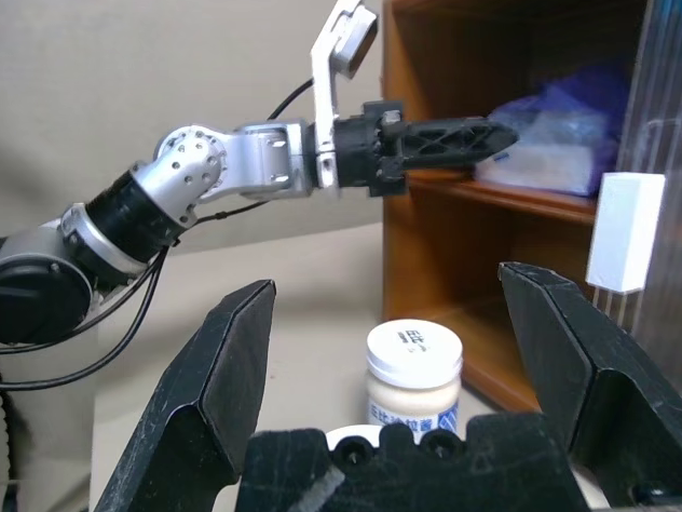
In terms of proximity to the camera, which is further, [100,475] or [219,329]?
[100,475]

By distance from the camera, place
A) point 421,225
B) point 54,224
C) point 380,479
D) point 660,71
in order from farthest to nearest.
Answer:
point 421,225, point 54,224, point 660,71, point 380,479

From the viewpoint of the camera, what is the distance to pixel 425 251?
16.38 inches

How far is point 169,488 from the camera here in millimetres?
63

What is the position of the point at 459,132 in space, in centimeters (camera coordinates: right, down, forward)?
(8.0, -8.3, 28.3)

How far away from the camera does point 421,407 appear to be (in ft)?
0.732

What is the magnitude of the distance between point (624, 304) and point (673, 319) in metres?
0.022

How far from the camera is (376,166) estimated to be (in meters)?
0.290

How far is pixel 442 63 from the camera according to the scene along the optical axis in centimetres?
37.9

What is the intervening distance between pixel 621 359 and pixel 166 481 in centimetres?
7.3

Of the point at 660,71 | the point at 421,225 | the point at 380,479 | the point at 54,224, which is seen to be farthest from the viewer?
the point at 421,225

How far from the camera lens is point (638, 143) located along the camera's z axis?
0.208 metres

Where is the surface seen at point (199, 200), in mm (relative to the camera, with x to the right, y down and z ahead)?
(-97, -38, 288)

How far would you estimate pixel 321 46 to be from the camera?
0.289m

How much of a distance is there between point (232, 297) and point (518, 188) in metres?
0.249

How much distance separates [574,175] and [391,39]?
7.19 inches

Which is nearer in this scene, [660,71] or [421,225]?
[660,71]

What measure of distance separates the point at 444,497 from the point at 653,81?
230 mm

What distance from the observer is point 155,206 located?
271 millimetres

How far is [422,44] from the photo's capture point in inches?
14.27

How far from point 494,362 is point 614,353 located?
0.285 m

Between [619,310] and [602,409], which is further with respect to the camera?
[619,310]

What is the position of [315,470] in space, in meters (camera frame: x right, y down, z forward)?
(-0.003, 0.029, 0.057)
